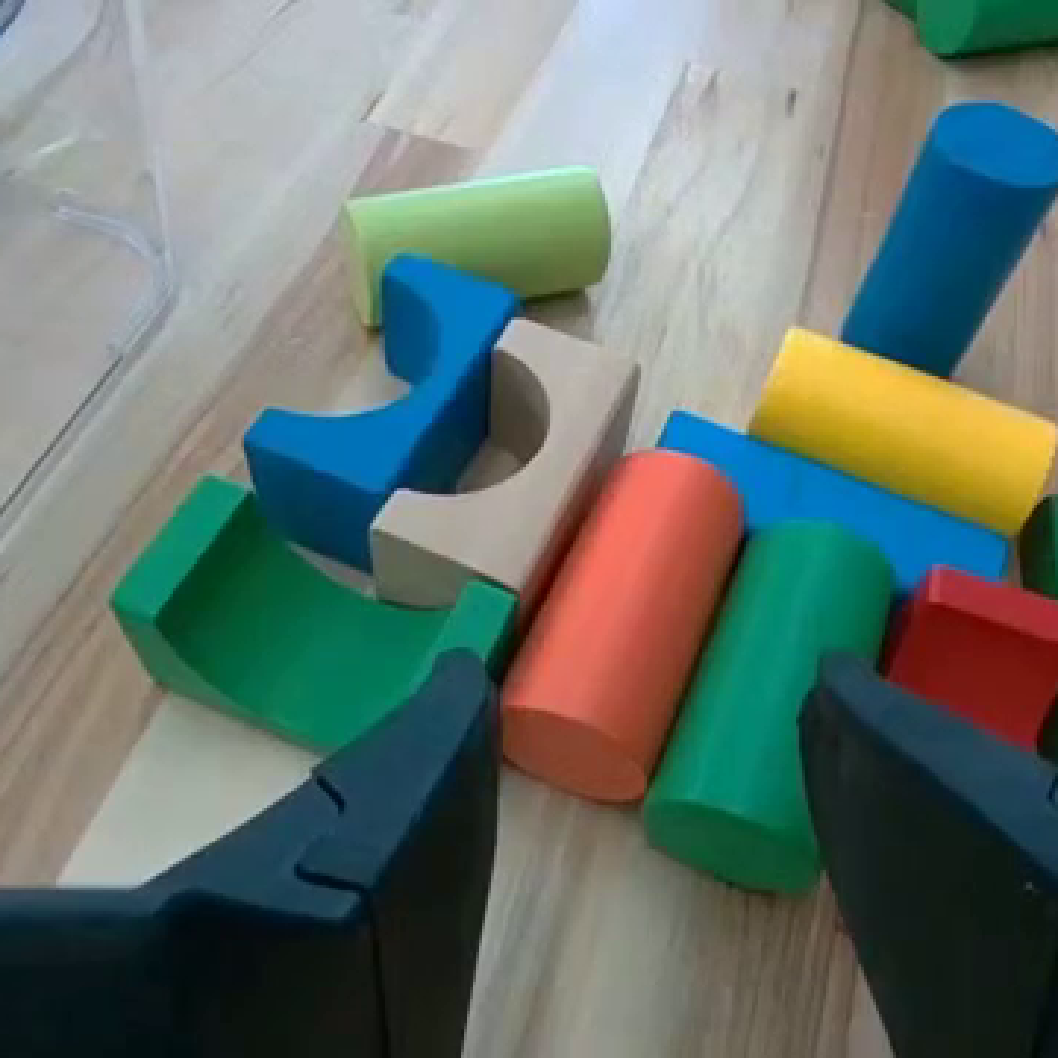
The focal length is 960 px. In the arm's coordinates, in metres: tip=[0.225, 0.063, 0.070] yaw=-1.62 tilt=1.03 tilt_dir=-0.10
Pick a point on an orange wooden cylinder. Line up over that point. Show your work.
Orange wooden cylinder: at (624, 612)
Going straight down, the gripper lands at: (592, 889)
Gap right in the picture ≈ 0.003 m
Gap up in the picture ≈ 0.035 m
Picture right, in the arm's axes = (cos(yaw), sin(yaw)) = (cos(-1.62), sin(-1.62)) = (-0.049, -0.999)
Picture up, in the arm's axes = (-sin(yaw), cos(yaw)) = (0.999, -0.049)
Move = gap right * picture right + gap up * picture up = 0.003 * (-0.049, -0.999) + 0.035 * (0.999, -0.049) = (0.035, -0.005) m
Target = tip + move = (0.225, 0.063) + (0.035, -0.005) = (0.260, 0.058) m
Distance to move = sqrt(0.035^2 + (-0.005)^2) = 0.035 m
Lined up before the move (within 0.02 m)? 0.035 >= 0.02, so no
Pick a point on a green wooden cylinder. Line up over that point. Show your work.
Green wooden cylinder: at (765, 692)
Going straight down, the gripper lands at: (592, 889)
Gap right in the picture ≈ 0.026 m
Gap up in the picture ≈ 0.023 m
Picture right, in the arm's axes = (cos(yaw), sin(yaw)) = (cos(-1.62), sin(-1.62)) = (-0.049, -0.999)
Picture up, in the arm's axes = (-sin(yaw), cos(yaw)) = (0.999, -0.049)
Move = gap right * picture right + gap up * picture up = 0.026 * (-0.049, -0.999) + 0.023 * (0.999, -0.049) = (0.022, -0.027) m
Target = tip + move = (0.225, 0.063) + (0.022, -0.027) = (0.247, 0.036) m
Distance to move = sqrt(0.022^2 + (-0.027)^2) = 0.035 m
Lined up before the move (within 0.02 m)? 0.035 >= 0.02, so no
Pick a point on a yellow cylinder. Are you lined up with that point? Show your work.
Yellow cylinder: at (909, 430)
Going straight down, the gripper lands at: (592, 889)
Gap right in the picture ≈ 0.067 m
Gap up in the picture ≈ 0.089 m
Picture right, in the arm's axes = (cos(yaw), sin(yaw)) = (cos(-1.62), sin(-1.62)) = (-0.049, -0.999)
Picture up, in the arm's axes = (-sin(yaw), cos(yaw)) = (0.999, -0.049)
Move = gap right * picture right + gap up * picture up = 0.067 * (-0.049, -0.999) + 0.089 * (0.999, -0.049) = (0.086, -0.071) m
Target = tip + move = (0.225, 0.063) + (0.086, -0.071) = (0.311, -0.008) m
Distance to move = sqrt(0.086^2 + (-0.071)^2) = 0.112 m
Lined up (within 0.02 m)? 0.112 >= 0.02, so no
